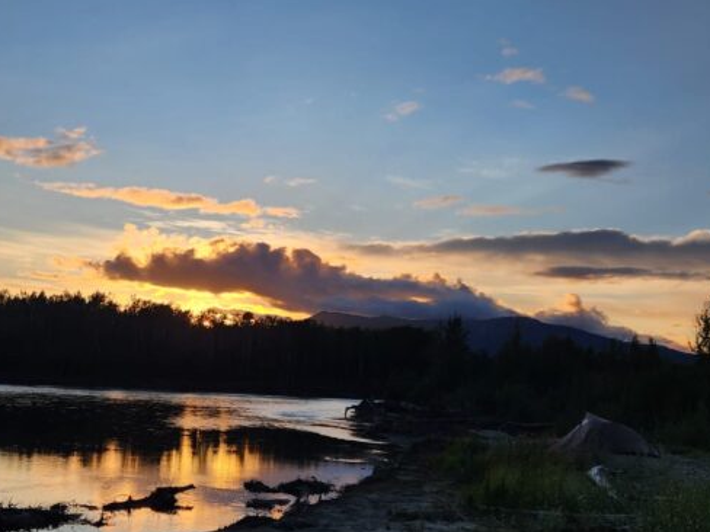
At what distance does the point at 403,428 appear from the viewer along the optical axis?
6309 cm

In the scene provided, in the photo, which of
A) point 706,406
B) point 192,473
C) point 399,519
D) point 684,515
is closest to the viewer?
point 684,515

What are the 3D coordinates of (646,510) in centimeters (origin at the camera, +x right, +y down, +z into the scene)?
(462, 394, 1501)

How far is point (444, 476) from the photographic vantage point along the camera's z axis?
29.0 meters

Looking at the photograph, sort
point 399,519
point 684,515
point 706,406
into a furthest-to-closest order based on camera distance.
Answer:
point 706,406 > point 399,519 > point 684,515

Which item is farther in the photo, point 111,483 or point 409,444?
point 409,444

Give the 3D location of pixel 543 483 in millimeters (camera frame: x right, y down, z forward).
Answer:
(3906, 4599, 19441)

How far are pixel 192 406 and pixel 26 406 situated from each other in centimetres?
1820

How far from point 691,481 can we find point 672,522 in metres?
4.99

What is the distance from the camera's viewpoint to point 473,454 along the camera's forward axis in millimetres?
30244

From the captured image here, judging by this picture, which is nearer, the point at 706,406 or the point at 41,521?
the point at 41,521

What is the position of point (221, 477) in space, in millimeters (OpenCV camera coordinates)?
(-4697, 7446, 30873)

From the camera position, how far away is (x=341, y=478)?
31.7 meters

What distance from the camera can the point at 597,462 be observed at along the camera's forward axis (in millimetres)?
25950

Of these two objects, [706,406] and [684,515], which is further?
[706,406]

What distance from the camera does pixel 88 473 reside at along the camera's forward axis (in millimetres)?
29777

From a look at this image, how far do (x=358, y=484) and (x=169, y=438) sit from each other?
1882 centimetres

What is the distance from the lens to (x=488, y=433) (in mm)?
51973

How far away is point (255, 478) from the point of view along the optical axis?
30.9m

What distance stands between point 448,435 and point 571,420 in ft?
22.9

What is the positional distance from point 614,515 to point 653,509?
7.33ft

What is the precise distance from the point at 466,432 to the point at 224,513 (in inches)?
1330

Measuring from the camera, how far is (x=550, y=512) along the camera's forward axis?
1729 cm
